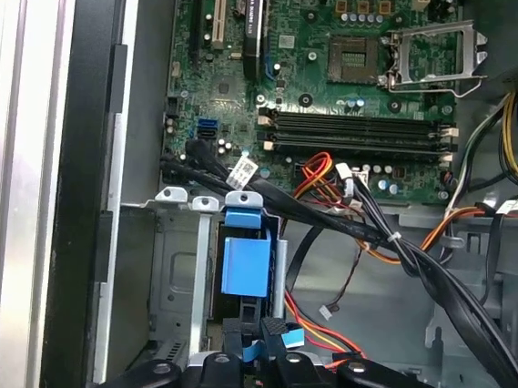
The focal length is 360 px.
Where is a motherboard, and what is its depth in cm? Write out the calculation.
Pixel: (286, 59)
Edges: (168, 89), (451, 89)
Size in the image = 451 - 168 = 283 px
True size ≈ 23.6 cm
Depth = focal length × true size / size in the image = 360 × 23.6 / 283 = 30.0 cm
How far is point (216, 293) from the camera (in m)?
0.172
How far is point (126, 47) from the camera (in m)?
0.166
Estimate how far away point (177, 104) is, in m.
0.309
